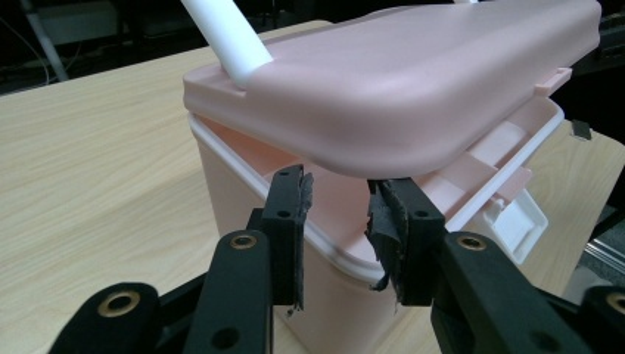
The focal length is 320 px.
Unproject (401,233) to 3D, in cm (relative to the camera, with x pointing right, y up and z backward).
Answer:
(2.1, -1.3, -7.5)

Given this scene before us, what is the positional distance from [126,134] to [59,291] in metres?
0.20

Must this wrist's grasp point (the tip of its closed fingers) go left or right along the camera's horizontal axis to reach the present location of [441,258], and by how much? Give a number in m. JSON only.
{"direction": "right", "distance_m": 0.018}

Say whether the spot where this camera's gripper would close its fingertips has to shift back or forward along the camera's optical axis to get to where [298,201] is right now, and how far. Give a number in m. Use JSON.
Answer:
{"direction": "back", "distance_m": 0.030}

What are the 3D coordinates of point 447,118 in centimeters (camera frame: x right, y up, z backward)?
(4.9, 2.1, -11.6)

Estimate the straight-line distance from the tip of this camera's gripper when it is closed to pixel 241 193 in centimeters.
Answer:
8.0

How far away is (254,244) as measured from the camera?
67mm

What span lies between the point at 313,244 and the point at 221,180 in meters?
0.09

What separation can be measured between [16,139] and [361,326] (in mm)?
421

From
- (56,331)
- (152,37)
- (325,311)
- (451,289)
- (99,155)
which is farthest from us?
(152,37)

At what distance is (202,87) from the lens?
159mm

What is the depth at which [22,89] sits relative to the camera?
4.999 feet

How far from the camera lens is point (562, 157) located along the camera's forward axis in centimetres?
40.5

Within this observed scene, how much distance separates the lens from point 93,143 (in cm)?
35.8

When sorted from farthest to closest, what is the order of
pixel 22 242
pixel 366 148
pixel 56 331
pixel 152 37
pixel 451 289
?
pixel 152 37
pixel 22 242
pixel 56 331
pixel 366 148
pixel 451 289

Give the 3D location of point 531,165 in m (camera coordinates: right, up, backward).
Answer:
(0.267, 0.014, -0.388)

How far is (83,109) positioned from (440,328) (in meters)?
0.48

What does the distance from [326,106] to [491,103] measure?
78 millimetres

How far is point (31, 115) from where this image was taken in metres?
0.39

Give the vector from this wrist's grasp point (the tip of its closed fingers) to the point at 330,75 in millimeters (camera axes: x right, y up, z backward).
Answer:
(-3, 44, -1)

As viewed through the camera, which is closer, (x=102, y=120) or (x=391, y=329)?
(x=391, y=329)

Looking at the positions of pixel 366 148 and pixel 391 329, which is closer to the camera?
pixel 366 148

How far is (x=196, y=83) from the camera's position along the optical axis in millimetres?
162

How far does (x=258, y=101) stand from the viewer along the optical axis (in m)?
0.12

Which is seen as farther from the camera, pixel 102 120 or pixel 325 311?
pixel 102 120

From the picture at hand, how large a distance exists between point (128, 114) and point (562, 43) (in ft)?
1.44

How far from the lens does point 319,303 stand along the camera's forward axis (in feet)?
0.53
